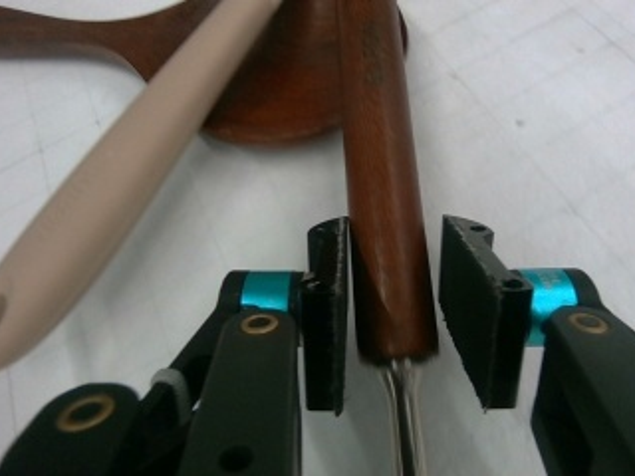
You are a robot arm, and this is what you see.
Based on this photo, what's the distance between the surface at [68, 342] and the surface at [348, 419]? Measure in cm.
The distance is about 8.8 cm.
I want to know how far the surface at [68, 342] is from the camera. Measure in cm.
It's roughly 13.6 cm from the lens.
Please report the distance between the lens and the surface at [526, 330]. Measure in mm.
69 mm or so.
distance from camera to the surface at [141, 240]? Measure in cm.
About 14.4 cm from the camera.
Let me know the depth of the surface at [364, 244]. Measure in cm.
Somewhere near 9.1 cm.
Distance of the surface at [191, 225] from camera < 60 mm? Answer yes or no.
no
